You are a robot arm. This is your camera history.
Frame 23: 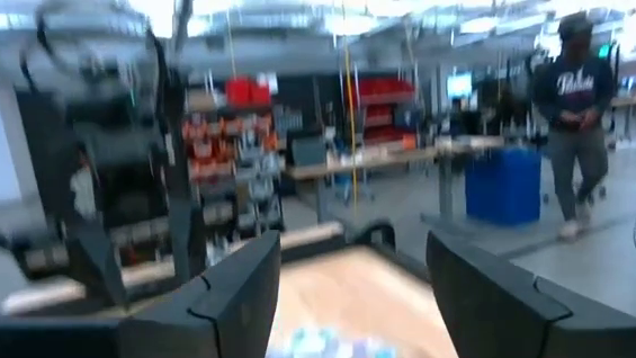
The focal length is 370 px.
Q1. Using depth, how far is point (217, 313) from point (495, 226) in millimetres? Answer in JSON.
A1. {"answer_mm": 3583}

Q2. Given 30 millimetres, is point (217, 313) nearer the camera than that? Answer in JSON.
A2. {"answer": false}

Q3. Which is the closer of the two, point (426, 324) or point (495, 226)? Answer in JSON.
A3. {"answer": "point (426, 324)"}

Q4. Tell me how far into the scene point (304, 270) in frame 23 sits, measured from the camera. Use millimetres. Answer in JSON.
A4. {"answer_mm": 737}

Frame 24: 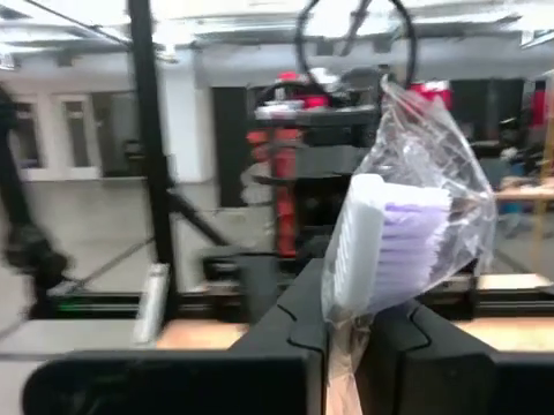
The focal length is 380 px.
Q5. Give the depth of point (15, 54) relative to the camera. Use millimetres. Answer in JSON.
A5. {"answer_mm": 4933}

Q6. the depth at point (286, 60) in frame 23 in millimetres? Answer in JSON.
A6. {"answer_mm": 4968}

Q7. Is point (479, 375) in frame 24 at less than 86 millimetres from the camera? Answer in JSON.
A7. {"answer": true}

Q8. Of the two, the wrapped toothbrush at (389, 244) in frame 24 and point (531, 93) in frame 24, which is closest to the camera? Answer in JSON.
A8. {"answer": "wrapped toothbrush at (389, 244) in frame 24"}

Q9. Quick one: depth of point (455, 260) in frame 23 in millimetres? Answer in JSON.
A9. {"answer_mm": 85}

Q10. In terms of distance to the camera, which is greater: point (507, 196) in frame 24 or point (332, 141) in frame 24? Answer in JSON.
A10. {"answer": "point (507, 196) in frame 24"}

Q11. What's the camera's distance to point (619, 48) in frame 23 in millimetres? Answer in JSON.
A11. {"answer_mm": 4592}

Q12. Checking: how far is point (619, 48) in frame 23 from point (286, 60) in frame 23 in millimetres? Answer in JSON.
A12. {"answer_mm": 4293}

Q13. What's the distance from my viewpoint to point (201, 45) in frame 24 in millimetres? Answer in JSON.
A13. {"answer_mm": 4792}

